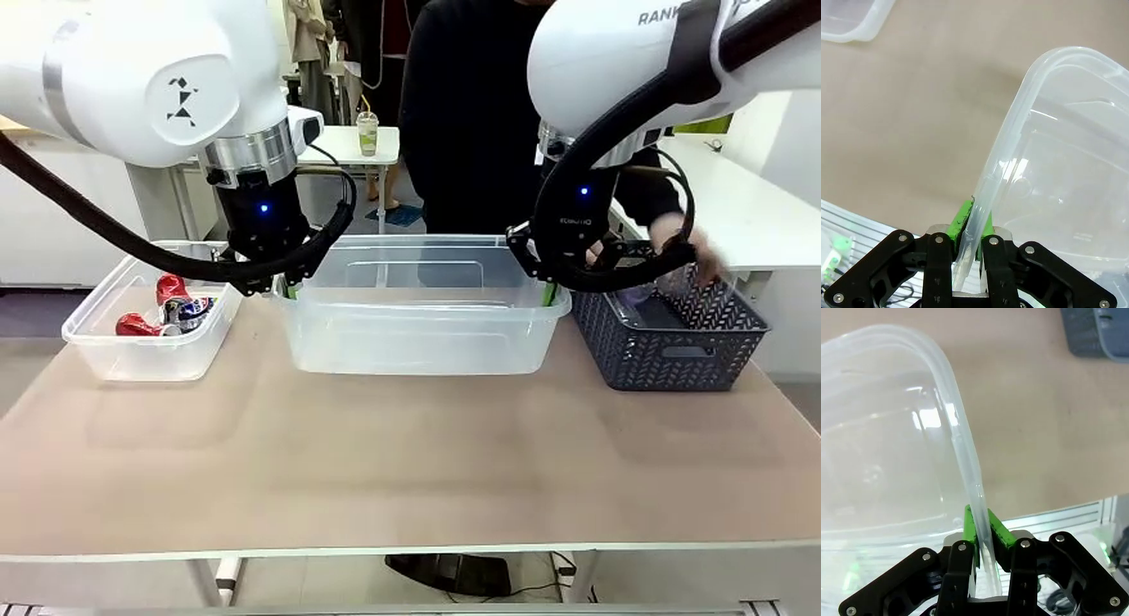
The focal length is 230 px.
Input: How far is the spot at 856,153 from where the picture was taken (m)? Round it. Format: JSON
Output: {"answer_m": 0.35}
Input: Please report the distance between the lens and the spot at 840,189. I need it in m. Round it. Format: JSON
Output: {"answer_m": 0.36}
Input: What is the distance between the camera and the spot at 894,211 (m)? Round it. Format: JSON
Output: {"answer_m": 0.38}
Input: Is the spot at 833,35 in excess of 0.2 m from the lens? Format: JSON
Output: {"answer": true}
